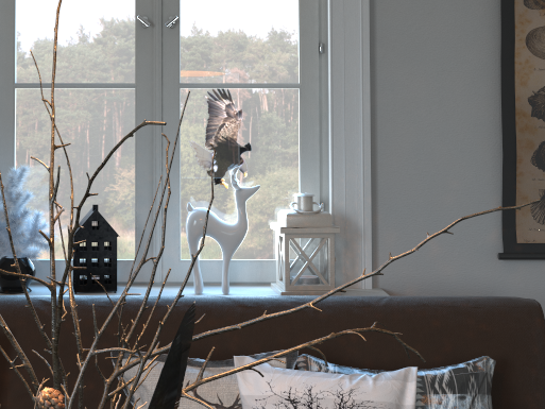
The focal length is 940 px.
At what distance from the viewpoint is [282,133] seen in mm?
3225

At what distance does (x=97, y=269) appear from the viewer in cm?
302

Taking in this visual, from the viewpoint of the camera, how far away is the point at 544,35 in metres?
3.18

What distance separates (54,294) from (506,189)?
2.37 m

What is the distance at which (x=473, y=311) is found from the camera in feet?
8.72

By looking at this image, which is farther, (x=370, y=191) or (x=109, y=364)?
(x=370, y=191)

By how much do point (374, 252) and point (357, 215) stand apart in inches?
5.6

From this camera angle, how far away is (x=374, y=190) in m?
3.21

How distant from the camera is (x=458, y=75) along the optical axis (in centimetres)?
321

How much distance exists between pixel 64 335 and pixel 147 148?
0.85 metres

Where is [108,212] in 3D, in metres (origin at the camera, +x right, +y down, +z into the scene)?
(-0.56, 0.03, 3.20)

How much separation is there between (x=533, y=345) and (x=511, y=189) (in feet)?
2.35

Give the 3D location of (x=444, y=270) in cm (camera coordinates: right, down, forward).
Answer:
(57, 22, 324)

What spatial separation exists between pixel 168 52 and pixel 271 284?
858mm

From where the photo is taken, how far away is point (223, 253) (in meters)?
3.03

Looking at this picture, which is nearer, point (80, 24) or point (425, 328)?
point (425, 328)

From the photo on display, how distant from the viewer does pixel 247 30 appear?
3196 mm

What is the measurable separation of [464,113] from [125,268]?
4.13 ft

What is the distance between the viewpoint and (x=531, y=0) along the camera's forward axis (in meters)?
3.17

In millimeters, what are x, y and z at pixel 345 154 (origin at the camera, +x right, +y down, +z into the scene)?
(243, -168, 3181)
